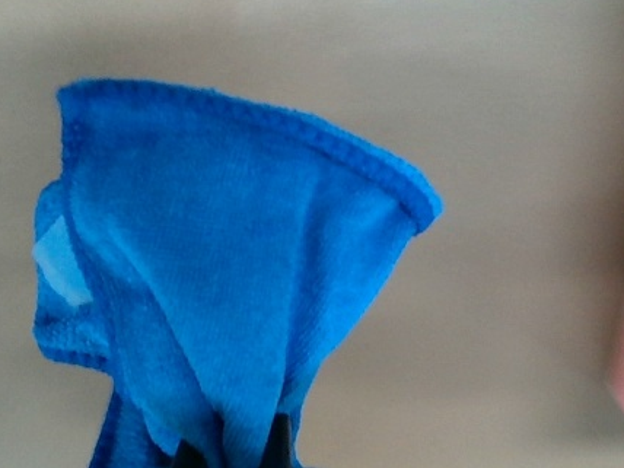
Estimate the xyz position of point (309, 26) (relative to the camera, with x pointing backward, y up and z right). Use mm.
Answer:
(-228, 83, -1)

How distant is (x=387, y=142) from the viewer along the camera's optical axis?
0.249 metres

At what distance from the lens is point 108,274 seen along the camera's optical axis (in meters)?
0.143

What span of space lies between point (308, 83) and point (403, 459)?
0.217 m

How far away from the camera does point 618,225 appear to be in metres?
0.273

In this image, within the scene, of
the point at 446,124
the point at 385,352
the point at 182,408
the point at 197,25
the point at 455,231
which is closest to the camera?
the point at 182,408

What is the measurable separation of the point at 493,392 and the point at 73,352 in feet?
0.730

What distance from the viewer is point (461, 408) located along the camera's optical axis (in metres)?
0.311

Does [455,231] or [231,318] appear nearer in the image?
[231,318]

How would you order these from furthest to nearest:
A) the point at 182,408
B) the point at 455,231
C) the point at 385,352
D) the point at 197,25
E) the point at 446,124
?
the point at 385,352 > the point at 455,231 > the point at 446,124 > the point at 197,25 > the point at 182,408

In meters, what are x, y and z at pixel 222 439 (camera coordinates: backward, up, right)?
(-0.134, -0.049, -0.022)

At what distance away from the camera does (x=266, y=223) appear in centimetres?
14.1

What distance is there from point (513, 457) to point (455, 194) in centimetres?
16.7

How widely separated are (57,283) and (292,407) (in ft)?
0.277

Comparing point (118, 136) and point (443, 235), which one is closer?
point (118, 136)

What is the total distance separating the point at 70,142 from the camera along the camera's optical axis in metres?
0.142

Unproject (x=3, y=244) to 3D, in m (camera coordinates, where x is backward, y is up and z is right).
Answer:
(-0.254, -0.005, -0.144)

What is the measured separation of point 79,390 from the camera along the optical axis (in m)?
0.289

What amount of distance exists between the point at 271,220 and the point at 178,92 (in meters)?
0.041

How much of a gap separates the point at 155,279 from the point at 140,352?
2.0cm

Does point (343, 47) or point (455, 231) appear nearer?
point (343, 47)

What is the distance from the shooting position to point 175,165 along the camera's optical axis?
140 millimetres

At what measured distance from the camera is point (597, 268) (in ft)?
0.925
